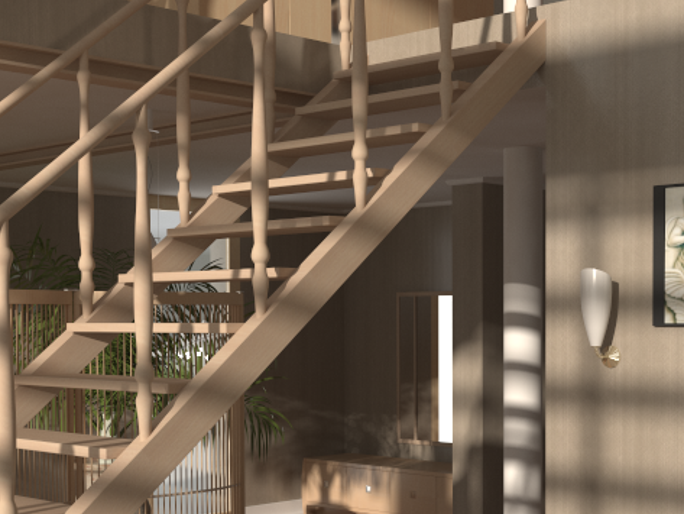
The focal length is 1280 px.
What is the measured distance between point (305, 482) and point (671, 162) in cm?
594

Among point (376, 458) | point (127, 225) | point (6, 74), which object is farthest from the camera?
point (376, 458)

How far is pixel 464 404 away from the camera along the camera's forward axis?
26.3 ft

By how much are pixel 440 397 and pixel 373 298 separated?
1035mm

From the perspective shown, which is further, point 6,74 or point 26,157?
point 26,157

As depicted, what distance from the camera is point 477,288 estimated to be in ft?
26.1

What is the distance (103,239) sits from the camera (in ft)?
29.0

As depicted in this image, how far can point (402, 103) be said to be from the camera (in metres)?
4.90

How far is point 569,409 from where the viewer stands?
4689 mm

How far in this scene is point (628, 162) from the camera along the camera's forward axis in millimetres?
4548

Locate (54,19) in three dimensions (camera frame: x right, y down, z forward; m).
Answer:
(-1.00, -0.82, 4.62)

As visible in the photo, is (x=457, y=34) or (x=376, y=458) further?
(x=376, y=458)

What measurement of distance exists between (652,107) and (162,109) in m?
2.37

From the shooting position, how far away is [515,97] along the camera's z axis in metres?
5.08

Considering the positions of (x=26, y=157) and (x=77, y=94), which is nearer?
(x=77, y=94)

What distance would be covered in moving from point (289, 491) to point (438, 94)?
5760 millimetres

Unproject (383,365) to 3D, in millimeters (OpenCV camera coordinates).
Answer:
(329, 851, 10029)

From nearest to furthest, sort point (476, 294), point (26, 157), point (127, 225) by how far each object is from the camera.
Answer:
point (26, 157), point (476, 294), point (127, 225)

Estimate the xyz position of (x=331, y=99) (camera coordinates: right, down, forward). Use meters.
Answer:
(-0.04, -0.64, 5.34)

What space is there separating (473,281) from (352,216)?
3.94 m

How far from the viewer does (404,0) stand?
7369 millimetres

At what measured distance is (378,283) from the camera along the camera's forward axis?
10.1 metres

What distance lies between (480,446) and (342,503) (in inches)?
76.5
